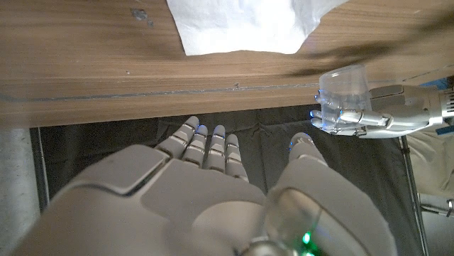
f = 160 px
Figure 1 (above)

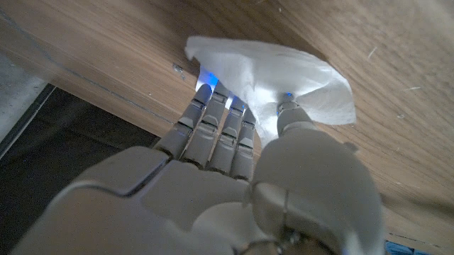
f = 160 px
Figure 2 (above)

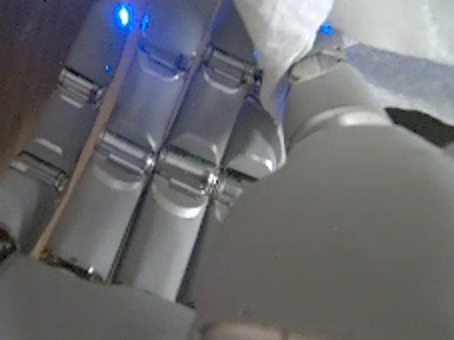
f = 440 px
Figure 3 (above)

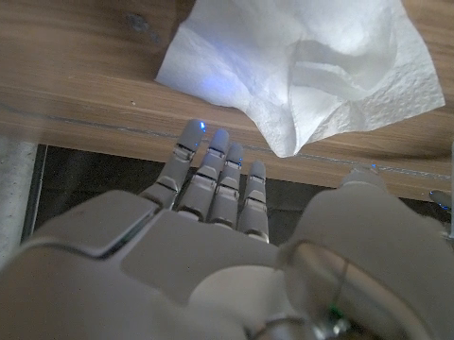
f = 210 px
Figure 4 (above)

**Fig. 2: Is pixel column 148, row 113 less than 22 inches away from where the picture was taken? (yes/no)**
Yes

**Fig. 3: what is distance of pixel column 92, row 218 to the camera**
Looks like 3.9 inches.

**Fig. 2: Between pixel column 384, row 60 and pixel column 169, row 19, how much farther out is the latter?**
Close to 1.0 inches.

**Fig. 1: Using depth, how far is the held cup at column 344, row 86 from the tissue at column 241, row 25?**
Around 8.2 inches, point to point.

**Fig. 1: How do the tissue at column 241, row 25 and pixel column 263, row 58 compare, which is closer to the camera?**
I'd say the tissue at column 241, row 25.

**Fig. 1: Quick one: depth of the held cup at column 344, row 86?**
10.5 inches, roughly.

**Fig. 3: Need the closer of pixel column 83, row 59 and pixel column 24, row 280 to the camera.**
Going with pixel column 24, row 280.

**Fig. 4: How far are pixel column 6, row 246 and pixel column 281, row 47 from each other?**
Straight line: 31.0 inches.

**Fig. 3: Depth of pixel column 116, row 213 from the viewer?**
Its depth is about 4.0 inches.

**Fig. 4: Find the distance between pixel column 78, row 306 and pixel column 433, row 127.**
Just about 10.7 inches.

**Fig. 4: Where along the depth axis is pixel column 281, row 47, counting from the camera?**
The depth is 4.8 inches.

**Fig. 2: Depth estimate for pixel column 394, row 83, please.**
Around 3.5 inches.

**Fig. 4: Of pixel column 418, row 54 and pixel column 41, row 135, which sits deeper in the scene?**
Pixel column 41, row 135 is the farther one.

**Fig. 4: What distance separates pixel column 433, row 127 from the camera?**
It's 7.3 inches away.

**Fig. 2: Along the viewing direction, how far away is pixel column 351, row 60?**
Depth: 3.4 inches.

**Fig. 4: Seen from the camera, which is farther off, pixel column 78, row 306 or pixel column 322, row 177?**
Pixel column 322, row 177 is the more distant one.

